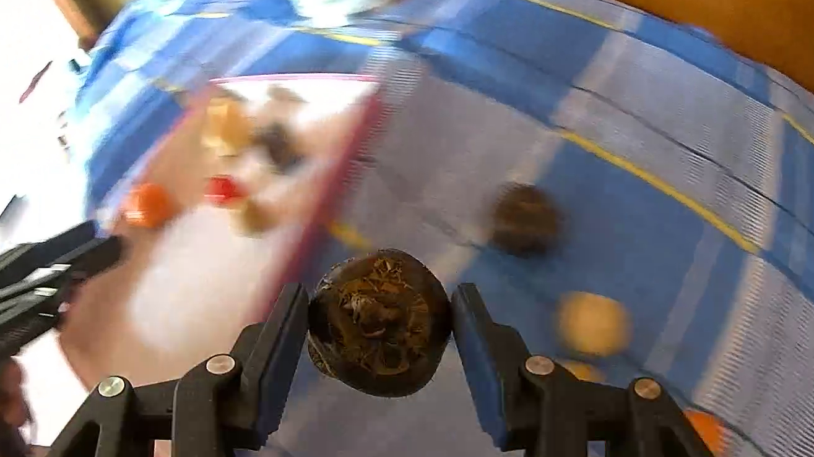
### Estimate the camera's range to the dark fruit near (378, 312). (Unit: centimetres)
~10.5 cm.

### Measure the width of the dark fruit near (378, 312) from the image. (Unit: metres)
~0.043 m.

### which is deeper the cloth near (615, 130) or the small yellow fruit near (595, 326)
The cloth.

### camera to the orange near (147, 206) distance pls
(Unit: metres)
~0.269 m.

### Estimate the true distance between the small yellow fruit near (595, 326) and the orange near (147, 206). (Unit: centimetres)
~31.7 cm.

